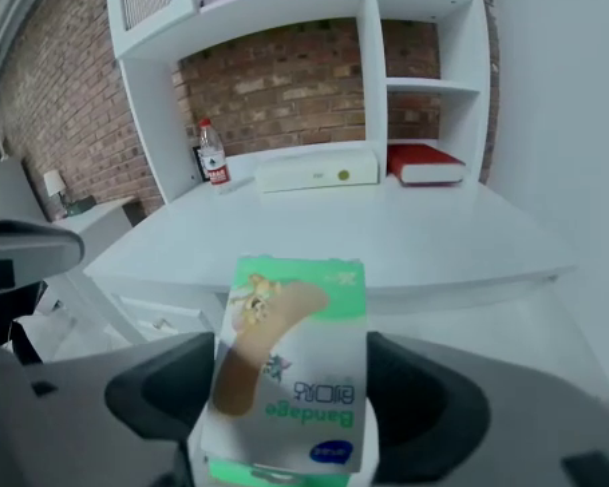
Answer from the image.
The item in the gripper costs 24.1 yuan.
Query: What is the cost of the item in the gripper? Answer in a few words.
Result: 24.1 yuan
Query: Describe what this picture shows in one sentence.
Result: A gripper holds a green and white bandage box upside down in front of a white desk with a bottle, a white box-like object and a red book on it, against a brick-patterned wall.
Query: Guess how far point (x=133, y=308) is from the lens. Tell me briefly.
Result: Close to 0.372 m.
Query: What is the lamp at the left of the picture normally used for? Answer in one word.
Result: Lighting
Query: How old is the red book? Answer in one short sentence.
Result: I can't tell the book's age from the photo.
Query: Say how much deeper point (x=358, y=102) sits than the box at (x=292, y=363). Tell me briefly.
Result: Around 0.568 m deeper.
